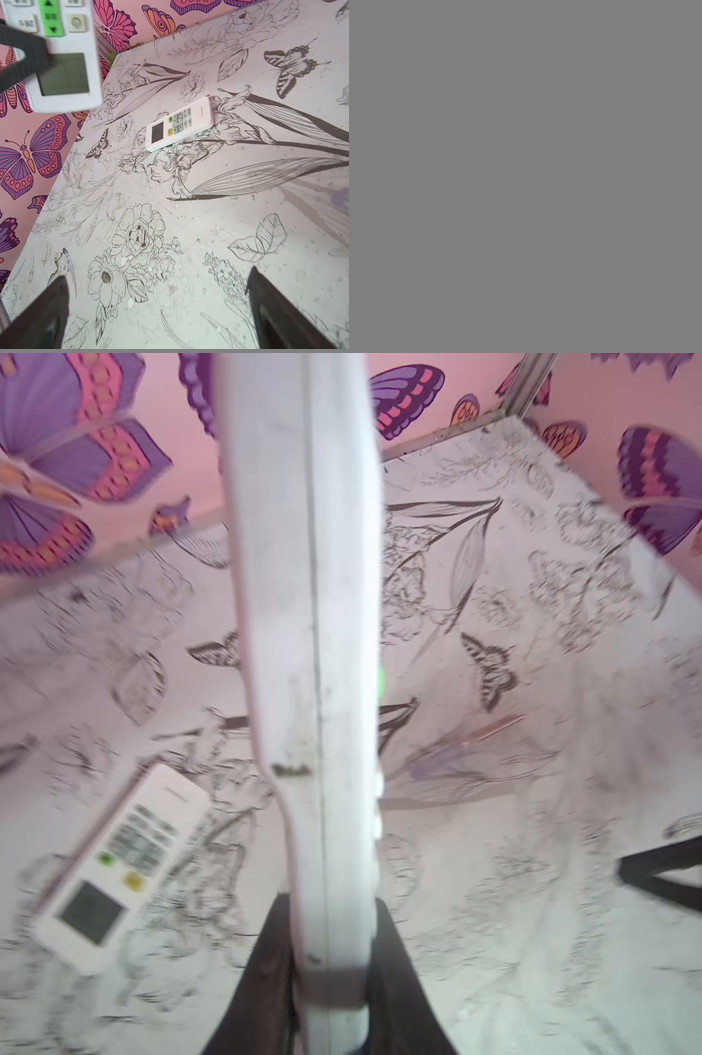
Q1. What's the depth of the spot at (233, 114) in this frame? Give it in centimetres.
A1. 34.1

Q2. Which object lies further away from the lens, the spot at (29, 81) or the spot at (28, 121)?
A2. spot at (28, 121)

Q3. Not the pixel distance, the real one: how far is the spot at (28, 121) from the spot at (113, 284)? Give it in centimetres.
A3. 48.1

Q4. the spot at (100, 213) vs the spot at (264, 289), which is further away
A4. spot at (100, 213)

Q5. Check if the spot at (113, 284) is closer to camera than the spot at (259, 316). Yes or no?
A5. No

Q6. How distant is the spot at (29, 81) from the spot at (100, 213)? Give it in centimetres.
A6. 31.0

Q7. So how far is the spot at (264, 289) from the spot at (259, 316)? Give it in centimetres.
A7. 1.2

